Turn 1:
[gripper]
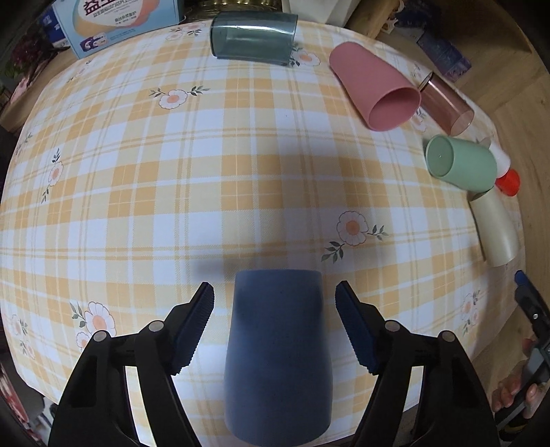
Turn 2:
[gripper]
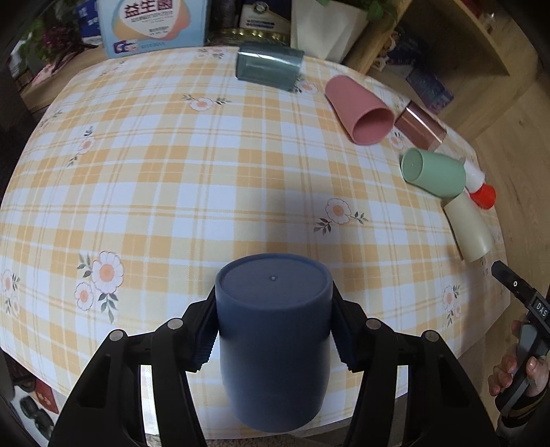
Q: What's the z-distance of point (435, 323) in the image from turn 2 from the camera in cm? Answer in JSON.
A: {"value_cm": 19.4}
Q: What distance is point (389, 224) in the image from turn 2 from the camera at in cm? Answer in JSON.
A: {"value_cm": 22.2}
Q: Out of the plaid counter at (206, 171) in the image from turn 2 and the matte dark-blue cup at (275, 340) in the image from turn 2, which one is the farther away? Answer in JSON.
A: {"value": "plaid counter"}
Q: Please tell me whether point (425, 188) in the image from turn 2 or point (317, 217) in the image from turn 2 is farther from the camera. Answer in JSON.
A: {"value": "point (425, 188) in the image from turn 2"}
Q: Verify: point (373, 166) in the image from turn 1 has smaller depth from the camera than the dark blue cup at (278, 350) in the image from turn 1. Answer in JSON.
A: {"value": false}
